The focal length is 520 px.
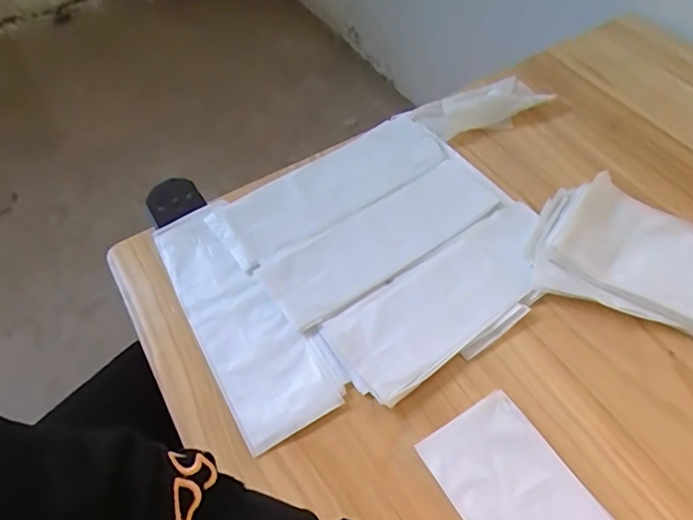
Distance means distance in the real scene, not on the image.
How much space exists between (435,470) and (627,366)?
7.52 inches

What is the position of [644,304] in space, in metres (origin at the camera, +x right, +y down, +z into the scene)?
(0.261, 0.039, 0.459)

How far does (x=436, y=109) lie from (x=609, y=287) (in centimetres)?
29.8

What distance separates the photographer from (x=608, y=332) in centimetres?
46.6

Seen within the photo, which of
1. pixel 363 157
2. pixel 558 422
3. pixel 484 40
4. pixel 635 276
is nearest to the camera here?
pixel 558 422

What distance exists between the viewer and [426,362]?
1.464 ft

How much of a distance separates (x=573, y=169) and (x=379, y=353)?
0.327m

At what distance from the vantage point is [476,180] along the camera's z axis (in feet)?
1.880

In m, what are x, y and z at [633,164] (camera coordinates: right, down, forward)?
(0.325, -0.108, 0.594)

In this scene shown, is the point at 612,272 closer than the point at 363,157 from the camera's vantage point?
Yes

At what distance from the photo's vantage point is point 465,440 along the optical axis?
1.349 feet

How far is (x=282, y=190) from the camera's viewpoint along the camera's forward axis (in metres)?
0.572

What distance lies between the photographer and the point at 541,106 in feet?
2.122

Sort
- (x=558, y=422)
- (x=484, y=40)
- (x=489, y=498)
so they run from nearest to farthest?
(x=489, y=498)
(x=558, y=422)
(x=484, y=40)

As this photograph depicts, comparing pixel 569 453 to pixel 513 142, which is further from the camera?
pixel 513 142

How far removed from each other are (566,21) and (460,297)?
117.4 cm

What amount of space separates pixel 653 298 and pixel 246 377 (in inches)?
14.24

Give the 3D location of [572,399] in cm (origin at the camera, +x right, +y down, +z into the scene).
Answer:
(18.8, 11.6, 43.5)

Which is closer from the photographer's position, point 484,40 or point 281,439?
point 281,439

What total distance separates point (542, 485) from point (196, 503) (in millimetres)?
276

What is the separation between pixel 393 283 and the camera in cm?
50.1

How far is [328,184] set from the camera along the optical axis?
0.577 m

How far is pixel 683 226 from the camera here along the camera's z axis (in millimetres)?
493
